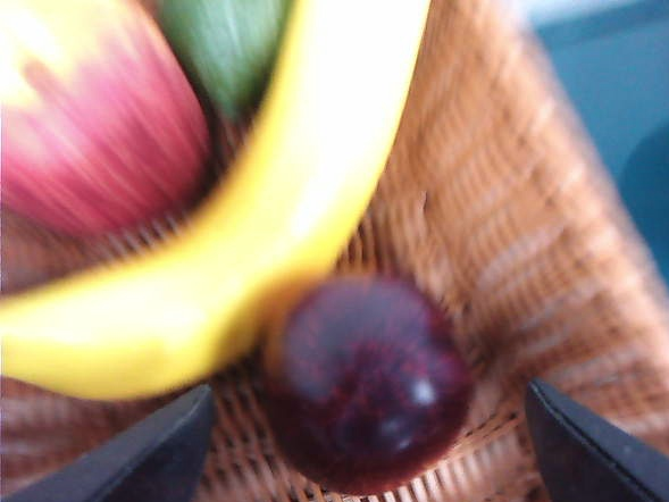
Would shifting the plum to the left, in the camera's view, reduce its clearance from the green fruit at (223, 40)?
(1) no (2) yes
2
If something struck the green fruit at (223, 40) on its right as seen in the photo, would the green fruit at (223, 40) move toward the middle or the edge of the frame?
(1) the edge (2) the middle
1
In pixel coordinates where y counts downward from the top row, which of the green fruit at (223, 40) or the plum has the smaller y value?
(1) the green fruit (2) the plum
1
